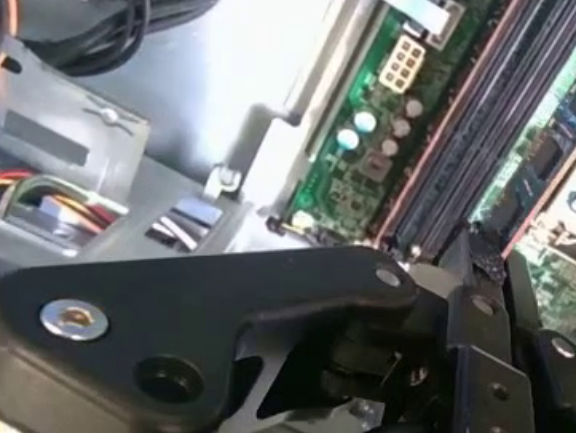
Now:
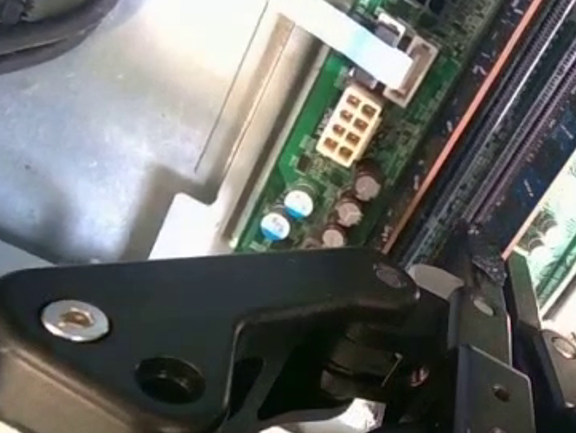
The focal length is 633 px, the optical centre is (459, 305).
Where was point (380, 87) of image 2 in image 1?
[425, 35]
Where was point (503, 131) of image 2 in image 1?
[508, 69]
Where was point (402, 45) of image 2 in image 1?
[441, 4]
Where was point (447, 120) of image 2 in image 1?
[471, 58]
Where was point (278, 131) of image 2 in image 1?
[347, 72]
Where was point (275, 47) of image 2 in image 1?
[346, 11]
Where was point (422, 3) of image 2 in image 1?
out of view
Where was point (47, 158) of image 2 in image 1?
[177, 96]
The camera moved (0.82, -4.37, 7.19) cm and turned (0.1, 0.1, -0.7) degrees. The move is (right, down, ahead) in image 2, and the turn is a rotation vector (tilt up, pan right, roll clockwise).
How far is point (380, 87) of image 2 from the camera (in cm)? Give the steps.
Same point in image 1: (425, 35)
Lens distortion: small
Corrected for the turn = (425, 35) rotated by (-0.1, -0.1, 0.7) degrees = (427, 36)
Parallax in y = 36 − 87 = -51 px
Pixels from centre = 36 − 305 = -269 px
Depth = (focal length × move down − pixels from centre × move ahead) / parallax = (633 × (-4.37) − (-269) × 7.19) / (-51) = (-2766.21 − (-1934.11)) / (-51) = -832.1 / (-51) = 16.3 cm
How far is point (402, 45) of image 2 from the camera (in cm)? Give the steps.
Same point in image 1: (441, 4)
Lens distortion: small
Corrected for the turn = (441, 4) rotated by (-0.1, -0.1, 0.7) degrees = (444, 5)
Parallax in x = 444 − 402 = 42 px
Pixels from centre = 444 − 459 = -15 px
Depth = (focal length × move right − pixels from centre × move ahead) / parallax = (633 × 0.82 − (-15) × 7.19) / 42 = (519.06 − (-107.85)) / 42 = 626.91 / 42 = 14.9 cm
